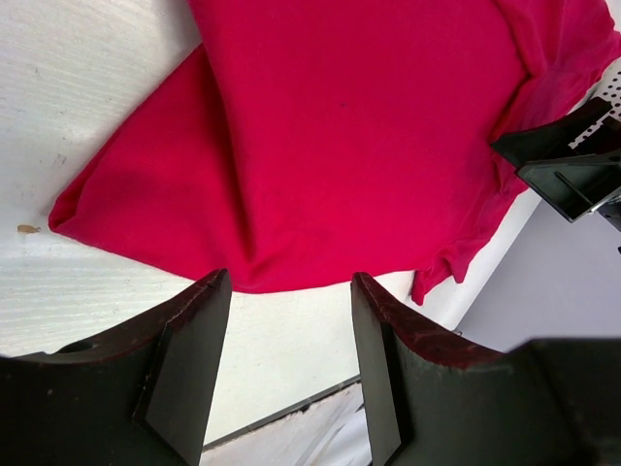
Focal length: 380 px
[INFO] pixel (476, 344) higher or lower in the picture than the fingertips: lower
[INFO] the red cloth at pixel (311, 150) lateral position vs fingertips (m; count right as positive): +0.010
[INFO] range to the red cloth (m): 0.221
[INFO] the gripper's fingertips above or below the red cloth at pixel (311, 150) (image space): below
